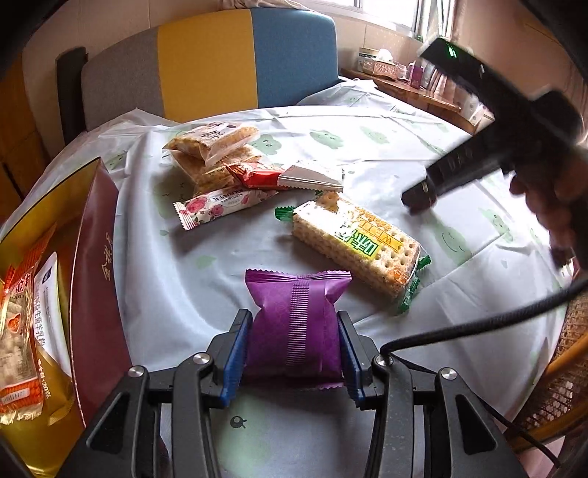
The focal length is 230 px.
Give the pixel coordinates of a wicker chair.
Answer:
(562, 389)

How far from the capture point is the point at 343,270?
149 millimetres

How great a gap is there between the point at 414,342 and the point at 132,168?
314 millimetres

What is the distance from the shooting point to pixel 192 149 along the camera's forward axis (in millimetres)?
177

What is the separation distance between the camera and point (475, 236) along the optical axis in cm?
18.3

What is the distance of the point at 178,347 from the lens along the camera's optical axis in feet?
0.349

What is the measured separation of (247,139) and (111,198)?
0.489 feet

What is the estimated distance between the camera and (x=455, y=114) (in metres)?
0.820

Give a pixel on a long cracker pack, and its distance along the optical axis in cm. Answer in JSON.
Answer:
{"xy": [354, 243], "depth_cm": 14.1}

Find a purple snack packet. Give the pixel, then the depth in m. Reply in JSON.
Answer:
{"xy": [294, 324], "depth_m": 0.099}

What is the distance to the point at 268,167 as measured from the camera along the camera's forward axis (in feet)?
0.604

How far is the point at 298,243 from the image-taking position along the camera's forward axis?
162 millimetres

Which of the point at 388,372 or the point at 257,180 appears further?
the point at 257,180

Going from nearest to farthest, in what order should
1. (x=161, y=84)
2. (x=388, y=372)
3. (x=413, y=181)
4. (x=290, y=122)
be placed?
(x=388, y=372)
(x=413, y=181)
(x=290, y=122)
(x=161, y=84)

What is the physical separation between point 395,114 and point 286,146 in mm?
360

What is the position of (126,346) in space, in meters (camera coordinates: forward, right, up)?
(0.103, -0.101, -0.055)

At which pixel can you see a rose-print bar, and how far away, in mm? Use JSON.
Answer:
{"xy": [224, 203], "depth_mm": 162}

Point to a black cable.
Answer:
(477, 324)

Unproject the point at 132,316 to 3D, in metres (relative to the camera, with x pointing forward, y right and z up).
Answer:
(0.113, -0.101, -0.038)

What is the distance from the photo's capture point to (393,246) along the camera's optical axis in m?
0.142

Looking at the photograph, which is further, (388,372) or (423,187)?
(423,187)

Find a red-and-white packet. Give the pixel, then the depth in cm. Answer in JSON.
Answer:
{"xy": [283, 176], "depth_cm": 16.8}

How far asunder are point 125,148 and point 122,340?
336 millimetres
